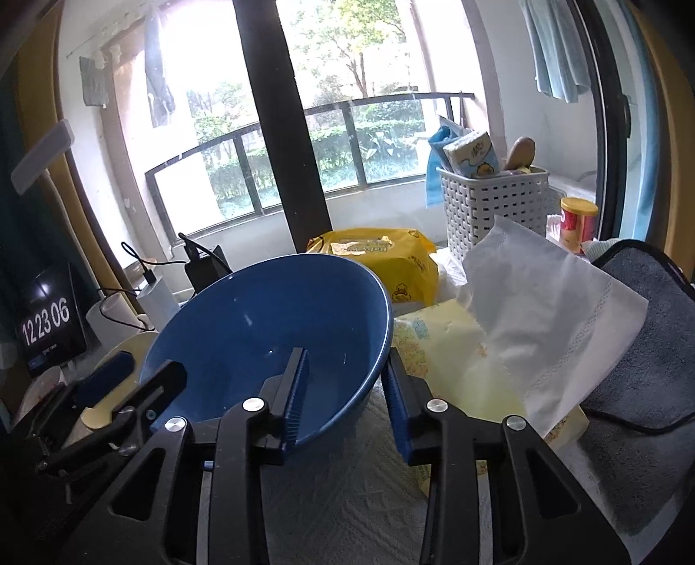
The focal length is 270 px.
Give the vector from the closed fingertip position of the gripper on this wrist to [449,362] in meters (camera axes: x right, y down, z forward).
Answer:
(0.055, 0.005, 0.001)

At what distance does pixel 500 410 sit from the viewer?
9.5cm

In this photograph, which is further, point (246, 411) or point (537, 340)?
point (537, 340)

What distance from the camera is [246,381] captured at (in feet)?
0.622

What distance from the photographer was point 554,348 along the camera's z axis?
0.094m

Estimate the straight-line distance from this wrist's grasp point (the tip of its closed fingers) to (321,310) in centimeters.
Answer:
7.1

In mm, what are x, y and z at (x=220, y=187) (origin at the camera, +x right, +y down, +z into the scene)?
(-882, -694, 1687)

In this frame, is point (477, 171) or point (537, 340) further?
point (477, 171)

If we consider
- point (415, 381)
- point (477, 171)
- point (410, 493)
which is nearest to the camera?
point (415, 381)

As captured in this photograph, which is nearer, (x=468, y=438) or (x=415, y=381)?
(x=468, y=438)

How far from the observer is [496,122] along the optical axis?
1.454m

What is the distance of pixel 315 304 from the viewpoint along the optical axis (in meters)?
0.199

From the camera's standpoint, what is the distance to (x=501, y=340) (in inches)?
4.67

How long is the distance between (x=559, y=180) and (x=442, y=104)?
104.1 cm

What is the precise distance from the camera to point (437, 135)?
0.807ft

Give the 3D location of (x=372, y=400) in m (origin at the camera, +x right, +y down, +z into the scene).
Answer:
(0.021, 0.085, 0.181)

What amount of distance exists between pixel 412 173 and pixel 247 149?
122.4cm

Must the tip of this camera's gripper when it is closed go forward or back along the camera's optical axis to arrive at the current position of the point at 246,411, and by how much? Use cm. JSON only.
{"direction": "back", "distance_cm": 5.6}

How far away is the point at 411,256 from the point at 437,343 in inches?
4.08

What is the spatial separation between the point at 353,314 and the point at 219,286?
0.113 meters

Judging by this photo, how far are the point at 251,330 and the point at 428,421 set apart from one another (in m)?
0.171

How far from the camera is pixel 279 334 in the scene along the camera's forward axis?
0.209 metres

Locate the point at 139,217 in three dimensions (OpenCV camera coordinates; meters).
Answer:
(-1.469, -0.477, 1.470)

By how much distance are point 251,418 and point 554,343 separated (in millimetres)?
130

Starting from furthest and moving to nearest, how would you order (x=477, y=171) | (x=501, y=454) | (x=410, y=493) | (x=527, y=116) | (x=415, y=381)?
(x=527, y=116) > (x=477, y=171) > (x=410, y=493) > (x=415, y=381) > (x=501, y=454)

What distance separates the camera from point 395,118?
1.635m

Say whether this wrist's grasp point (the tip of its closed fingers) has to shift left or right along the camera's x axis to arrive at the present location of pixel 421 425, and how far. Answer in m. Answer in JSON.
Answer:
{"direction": "right", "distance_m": 0.023}
